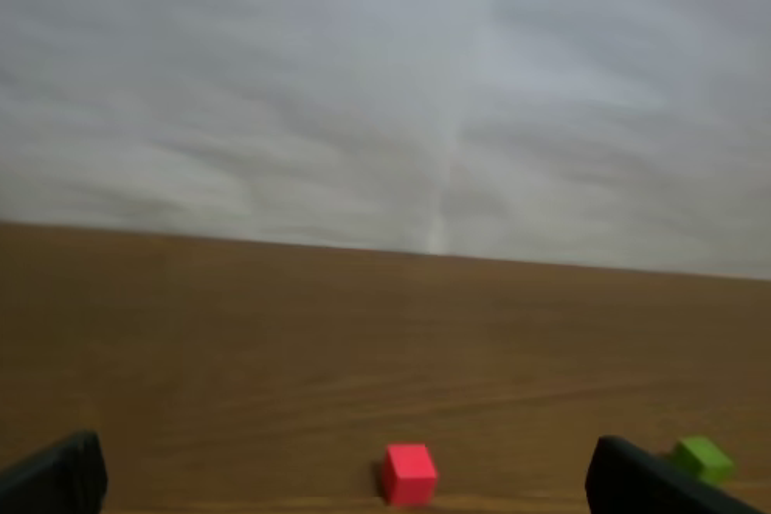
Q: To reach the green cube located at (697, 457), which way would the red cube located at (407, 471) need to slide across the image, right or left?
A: right
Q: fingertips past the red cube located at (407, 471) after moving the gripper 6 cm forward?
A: nope
